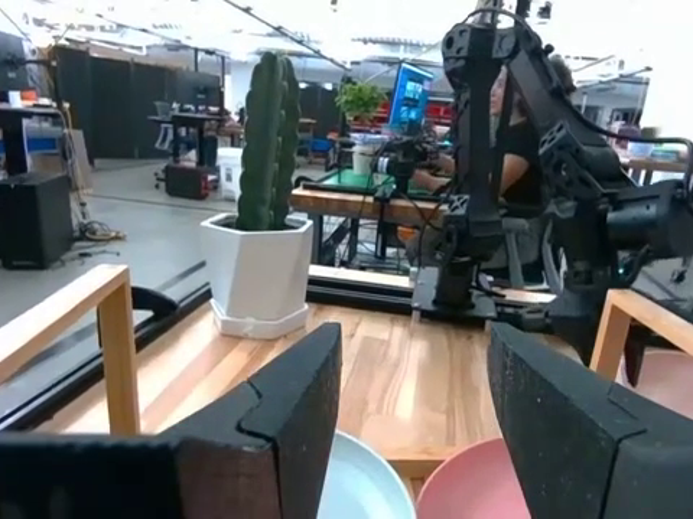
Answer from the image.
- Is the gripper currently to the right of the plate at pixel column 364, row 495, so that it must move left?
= yep
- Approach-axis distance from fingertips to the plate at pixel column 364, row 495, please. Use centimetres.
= 16.0
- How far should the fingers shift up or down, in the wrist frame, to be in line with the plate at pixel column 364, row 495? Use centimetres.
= 21.4 down
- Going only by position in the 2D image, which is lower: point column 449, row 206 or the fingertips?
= the fingertips
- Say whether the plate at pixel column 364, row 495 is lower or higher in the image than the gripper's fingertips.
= lower
